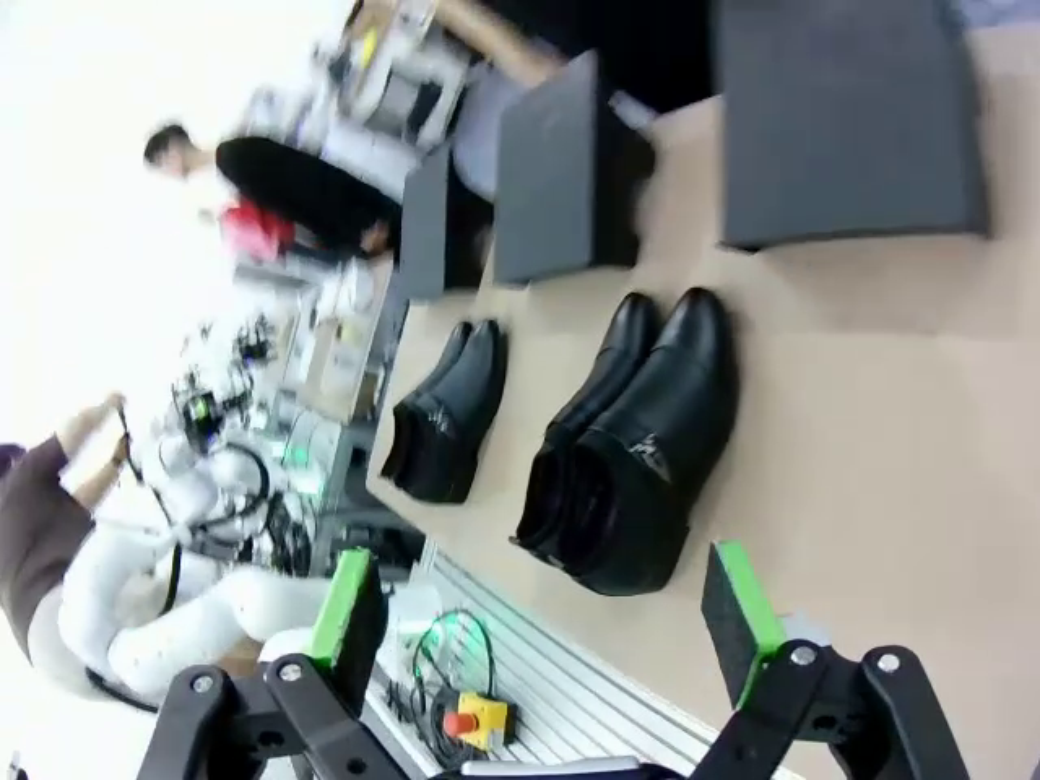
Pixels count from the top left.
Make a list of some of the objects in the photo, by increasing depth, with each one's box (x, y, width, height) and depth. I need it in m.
1. dark gray shoe box: [717, 0, 273, 250], 0.333 m
2. black leather shoe: [559, 288, 180, 307], 0.444 m
3. black leather shoe: [510, 292, 150, 274], 0.544 m
4. dark gray shoe box: [494, 52, 162, 232], 0.614 m
5. black leather shoe: [395, 320, 112, 184], 0.783 m
6. black leather shoe: [380, 322, 93, 159], 0.822 m
7. dark gray shoe box: [398, 143, 96, 159], 0.923 m

